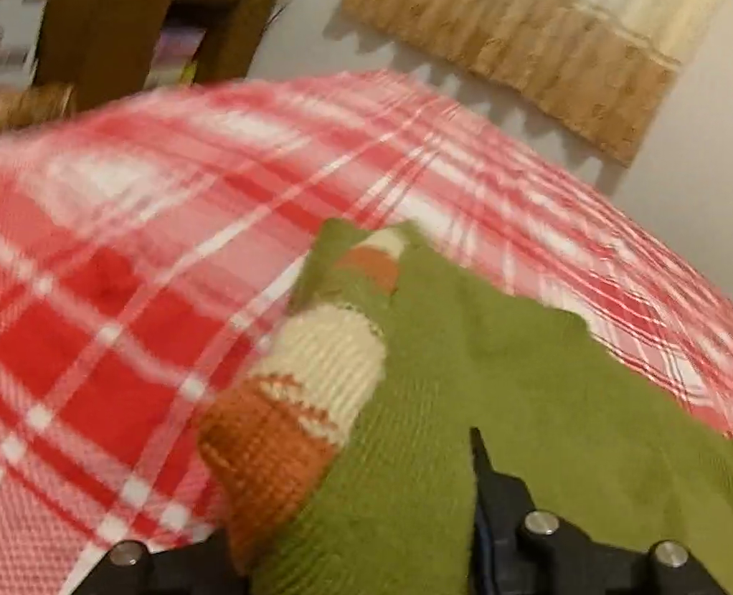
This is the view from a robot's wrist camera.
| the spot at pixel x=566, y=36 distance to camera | 148.5 cm |
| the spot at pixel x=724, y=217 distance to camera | 161.9 cm |
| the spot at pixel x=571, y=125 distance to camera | 166.7 cm |
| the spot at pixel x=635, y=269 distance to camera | 57.5 cm |
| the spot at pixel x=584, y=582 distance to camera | 5.5 cm |
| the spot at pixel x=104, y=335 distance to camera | 12.4 cm |
